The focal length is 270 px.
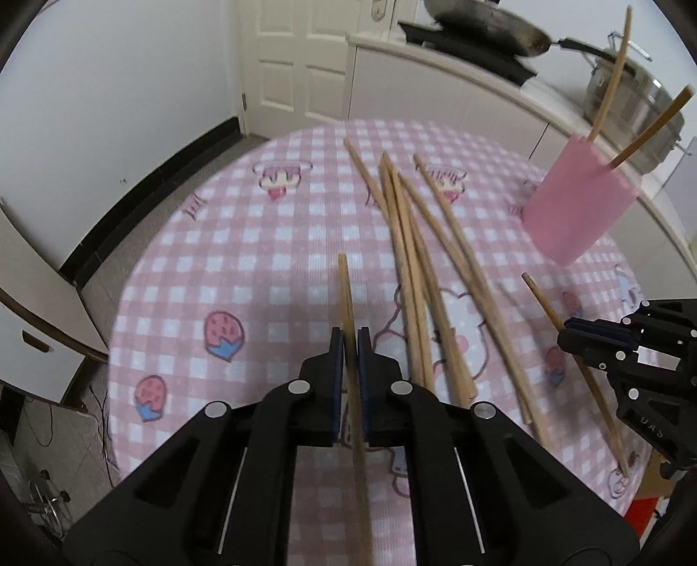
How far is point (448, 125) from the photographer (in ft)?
1.41

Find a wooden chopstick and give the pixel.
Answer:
(347, 296)

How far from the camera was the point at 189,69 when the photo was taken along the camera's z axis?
88.5 centimetres

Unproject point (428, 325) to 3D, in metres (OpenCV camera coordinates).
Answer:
(0.049, 0.036, 0.161)

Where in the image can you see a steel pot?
(631, 96)

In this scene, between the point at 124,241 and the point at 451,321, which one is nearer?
the point at 451,321

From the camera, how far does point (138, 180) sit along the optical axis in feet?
3.35

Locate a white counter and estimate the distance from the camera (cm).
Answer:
(458, 82), 35.6 cm

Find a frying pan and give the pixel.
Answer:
(484, 26)

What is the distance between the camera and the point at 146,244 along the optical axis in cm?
99.1

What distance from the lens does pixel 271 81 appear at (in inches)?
42.63

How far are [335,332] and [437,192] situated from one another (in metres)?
0.17

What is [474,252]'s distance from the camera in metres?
0.19

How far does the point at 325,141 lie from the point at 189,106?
1.35 meters

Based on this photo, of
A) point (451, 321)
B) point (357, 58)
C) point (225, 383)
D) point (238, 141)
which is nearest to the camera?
point (225, 383)

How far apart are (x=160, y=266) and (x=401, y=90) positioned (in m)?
0.49

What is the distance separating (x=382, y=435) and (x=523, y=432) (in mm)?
41

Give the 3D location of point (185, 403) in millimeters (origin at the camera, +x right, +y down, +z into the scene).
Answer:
(-95, 78, 119)

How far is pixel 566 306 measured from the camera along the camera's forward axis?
0.18 metres

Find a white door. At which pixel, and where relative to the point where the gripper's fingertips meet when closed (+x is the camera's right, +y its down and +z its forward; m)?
[296, 65], offset (-0.246, -0.962, 0.825)

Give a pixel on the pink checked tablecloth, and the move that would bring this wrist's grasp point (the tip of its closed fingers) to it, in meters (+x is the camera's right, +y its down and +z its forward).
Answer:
(244, 243), offset (-0.075, -0.053, 0.050)

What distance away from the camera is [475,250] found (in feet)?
0.65

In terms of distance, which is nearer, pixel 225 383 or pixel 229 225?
pixel 225 383
